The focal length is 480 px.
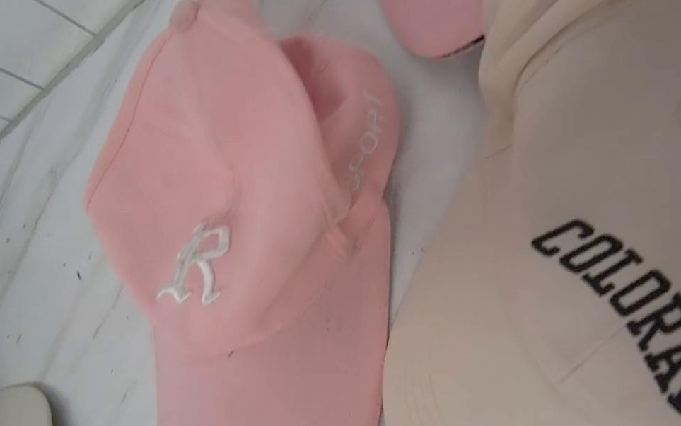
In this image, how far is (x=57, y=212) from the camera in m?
0.398

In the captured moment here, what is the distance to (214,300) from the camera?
22.4cm

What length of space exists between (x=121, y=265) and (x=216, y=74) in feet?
0.351

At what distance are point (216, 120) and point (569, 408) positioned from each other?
0.191 meters

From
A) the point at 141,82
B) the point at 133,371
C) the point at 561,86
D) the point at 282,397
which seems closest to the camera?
the point at 561,86

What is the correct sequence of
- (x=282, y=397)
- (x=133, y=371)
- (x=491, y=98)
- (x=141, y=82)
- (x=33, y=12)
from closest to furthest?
(x=491, y=98) → (x=282, y=397) → (x=141, y=82) → (x=133, y=371) → (x=33, y=12)

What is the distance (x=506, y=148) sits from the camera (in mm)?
208

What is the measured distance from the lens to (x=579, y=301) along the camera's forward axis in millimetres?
150

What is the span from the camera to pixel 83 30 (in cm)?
42.6

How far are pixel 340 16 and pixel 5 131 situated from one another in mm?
372

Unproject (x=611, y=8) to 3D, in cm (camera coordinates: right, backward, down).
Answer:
(8.7, -15.5, -6.0)

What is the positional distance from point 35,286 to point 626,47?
1.390 feet

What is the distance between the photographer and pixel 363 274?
229 millimetres

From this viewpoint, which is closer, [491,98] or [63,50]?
[491,98]

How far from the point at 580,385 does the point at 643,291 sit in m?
0.036

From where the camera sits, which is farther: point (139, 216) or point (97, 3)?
point (97, 3)

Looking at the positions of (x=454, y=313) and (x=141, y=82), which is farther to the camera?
(x=141, y=82)

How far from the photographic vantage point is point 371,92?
0.229 metres

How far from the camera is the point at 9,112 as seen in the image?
1.576 feet

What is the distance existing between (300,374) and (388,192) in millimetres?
96

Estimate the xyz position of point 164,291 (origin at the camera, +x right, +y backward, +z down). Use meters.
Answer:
(-0.087, -0.246, 0.038)

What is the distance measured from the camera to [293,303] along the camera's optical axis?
0.219 metres

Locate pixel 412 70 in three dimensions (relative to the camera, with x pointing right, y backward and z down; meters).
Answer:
(0.039, -0.255, -0.066)
